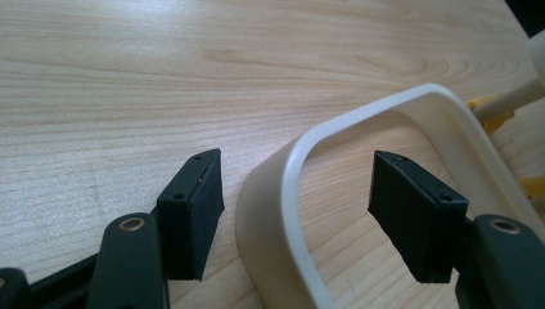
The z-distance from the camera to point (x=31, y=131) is 3.5 inches.
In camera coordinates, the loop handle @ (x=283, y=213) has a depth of 3.0 inches.
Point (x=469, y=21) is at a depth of 14.3 inches.
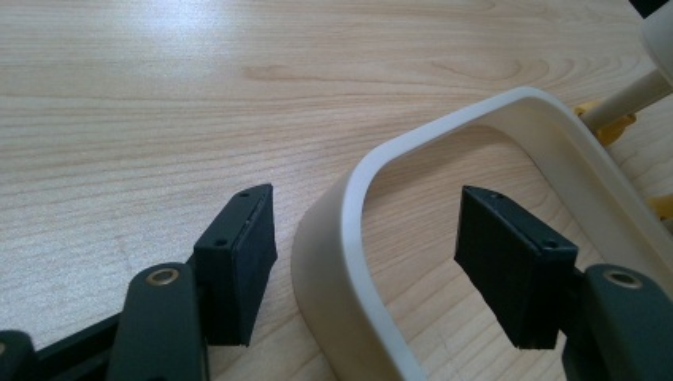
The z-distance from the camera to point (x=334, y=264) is 3.5 inches.
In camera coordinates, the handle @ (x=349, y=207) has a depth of 3.6 inches.
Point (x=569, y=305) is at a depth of 2.6 inches.
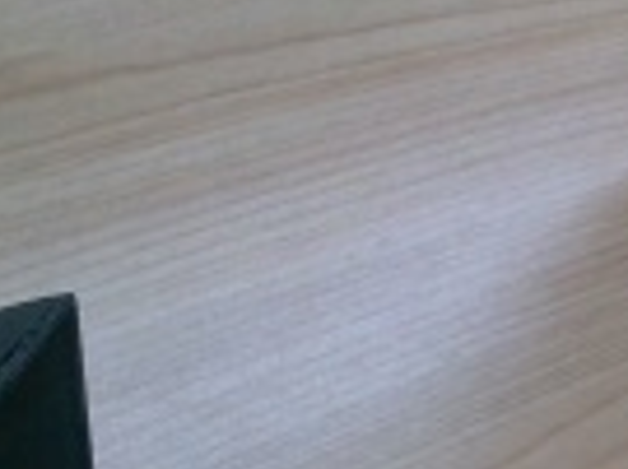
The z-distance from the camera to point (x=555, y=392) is 7.0 inches.
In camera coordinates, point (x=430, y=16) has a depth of 8.2 inches.
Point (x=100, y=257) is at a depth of 6.9 inches.
